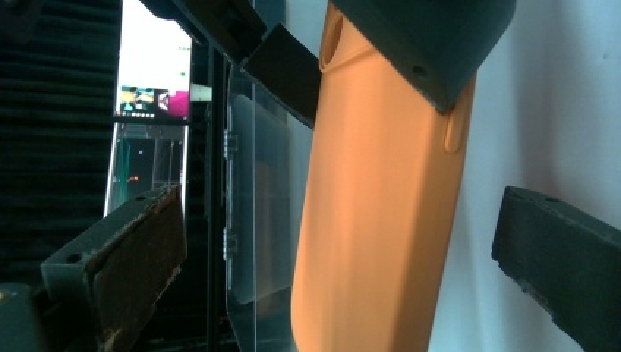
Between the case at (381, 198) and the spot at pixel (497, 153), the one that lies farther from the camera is the spot at pixel (497, 153).
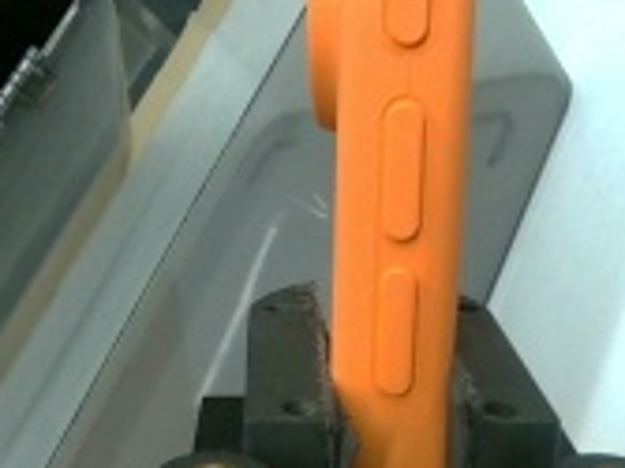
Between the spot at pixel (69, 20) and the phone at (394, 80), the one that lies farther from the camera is the spot at pixel (69, 20).
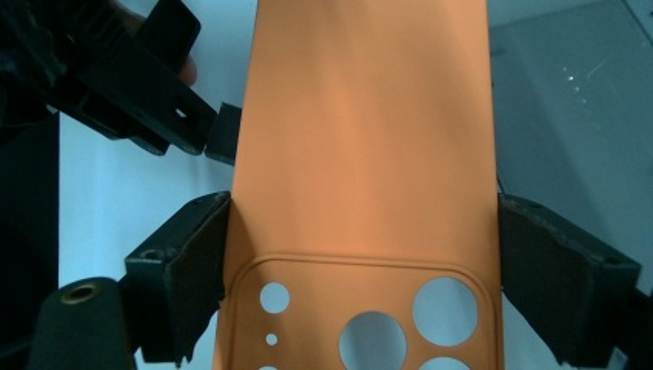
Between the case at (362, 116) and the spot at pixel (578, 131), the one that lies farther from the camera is the spot at pixel (578, 131).
